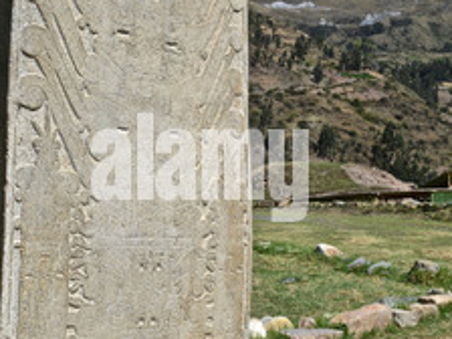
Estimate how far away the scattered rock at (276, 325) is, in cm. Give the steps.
Endpoints: (265, 328), (291, 321)
Physical size ≈ 32.3 cm
Size in the image = √((291 - 265)² + (328 - 321)²) = 27 px
Focal length ≈ 690 px
Depth = focal length × physical size / size in the image = 690 × 32.3 / 27 = 825.4 cm
